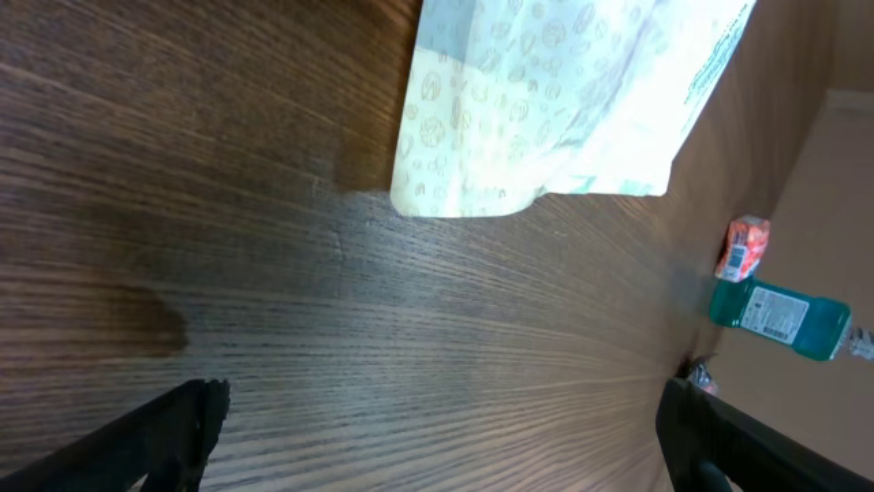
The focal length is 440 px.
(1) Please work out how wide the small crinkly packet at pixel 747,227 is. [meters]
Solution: 0.043 meters
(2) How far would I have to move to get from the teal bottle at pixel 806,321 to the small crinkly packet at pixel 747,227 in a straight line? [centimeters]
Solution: 14.0 centimeters
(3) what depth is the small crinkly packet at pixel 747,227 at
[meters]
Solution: 0.488 meters
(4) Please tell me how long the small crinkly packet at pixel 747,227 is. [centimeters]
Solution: 7.7 centimeters
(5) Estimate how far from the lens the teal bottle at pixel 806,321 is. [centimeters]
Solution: 51.1 centimeters
